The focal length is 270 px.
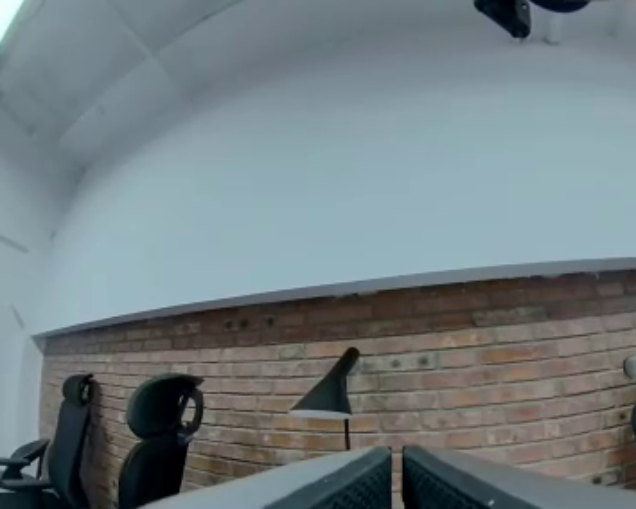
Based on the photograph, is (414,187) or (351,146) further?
(351,146)

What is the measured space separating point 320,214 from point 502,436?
0.90 m

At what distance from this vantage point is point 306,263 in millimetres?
874

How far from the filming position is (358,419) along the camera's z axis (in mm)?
706

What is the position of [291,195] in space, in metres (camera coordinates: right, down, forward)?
(-0.099, -0.221, 1.050)

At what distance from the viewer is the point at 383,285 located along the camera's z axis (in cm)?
78.6

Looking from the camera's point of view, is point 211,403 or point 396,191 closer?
point 396,191

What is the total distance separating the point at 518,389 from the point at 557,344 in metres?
0.19

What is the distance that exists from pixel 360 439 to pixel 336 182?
2.833 feet

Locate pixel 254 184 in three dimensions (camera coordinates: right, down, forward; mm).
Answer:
(-268, -293, 1178)

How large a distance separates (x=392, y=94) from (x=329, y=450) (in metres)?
1.43

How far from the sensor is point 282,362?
903mm

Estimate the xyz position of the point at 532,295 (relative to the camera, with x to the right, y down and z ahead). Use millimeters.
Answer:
(653, 103, 657)

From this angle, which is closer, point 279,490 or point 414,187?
point 279,490

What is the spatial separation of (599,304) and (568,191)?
0.39m

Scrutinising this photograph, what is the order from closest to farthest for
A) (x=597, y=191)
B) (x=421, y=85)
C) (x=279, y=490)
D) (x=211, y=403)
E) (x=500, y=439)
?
1. (x=279, y=490)
2. (x=500, y=439)
3. (x=597, y=191)
4. (x=211, y=403)
5. (x=421, y=85)

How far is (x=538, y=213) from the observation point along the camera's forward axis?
643 mm

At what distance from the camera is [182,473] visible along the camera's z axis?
0.70 m

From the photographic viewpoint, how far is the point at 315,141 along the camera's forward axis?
3.810 ft

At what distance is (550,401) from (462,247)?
1.729 feet

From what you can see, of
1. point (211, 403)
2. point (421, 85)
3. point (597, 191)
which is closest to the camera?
point (597, 191)

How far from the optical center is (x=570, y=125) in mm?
745

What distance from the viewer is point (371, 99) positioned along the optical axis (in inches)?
46.51
